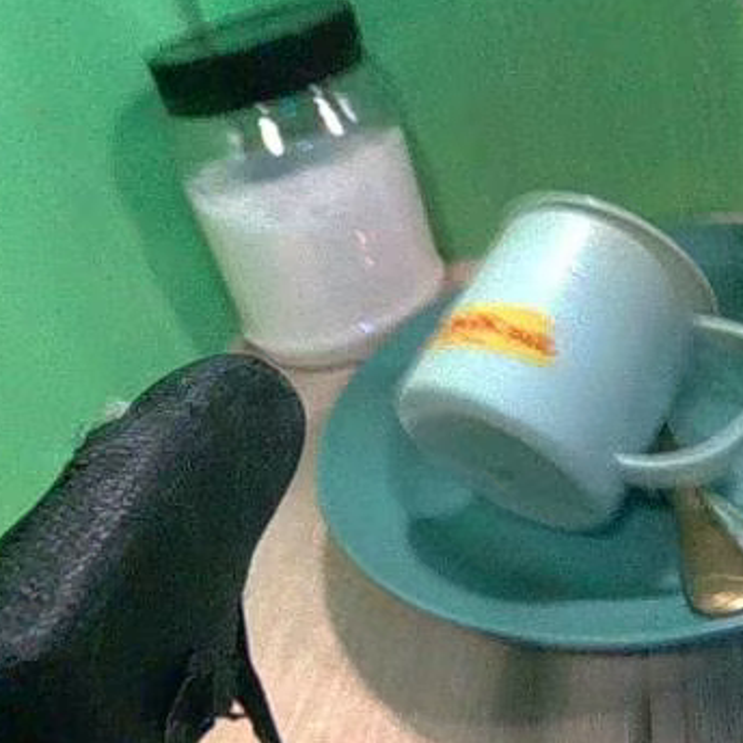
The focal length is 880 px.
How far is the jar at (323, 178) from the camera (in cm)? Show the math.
Physical size ≈ 9.6 cm
Endpoints: (194, 218), (409, 153)
Size in the image = sqrt((409 - 194)^2 + (218 - 153)^2) = 225 px
Distance = focal length * physical size / size in the image = 880 * 9.6 / 225 = 37.5 cm
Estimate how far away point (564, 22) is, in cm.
40.2
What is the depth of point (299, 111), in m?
0.351
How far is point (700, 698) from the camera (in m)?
0.203
